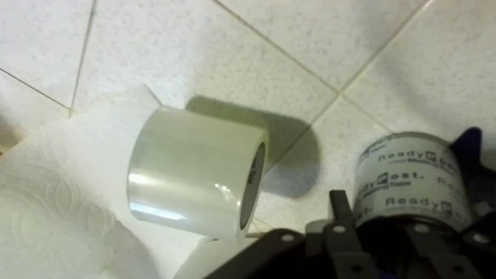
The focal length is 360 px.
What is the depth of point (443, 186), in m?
0.147
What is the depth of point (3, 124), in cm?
22.4
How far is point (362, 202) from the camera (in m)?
0.157
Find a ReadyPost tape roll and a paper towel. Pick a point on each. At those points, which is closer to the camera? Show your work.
ReadyPost tape roll: at (199, 157), depth ≈ 15.2 cm
Paper towel: at (88, 260), depth ≈ 25.6 cm
Compare the depths: 15.2 < 25.6
Closer: ReadyPost tape roll
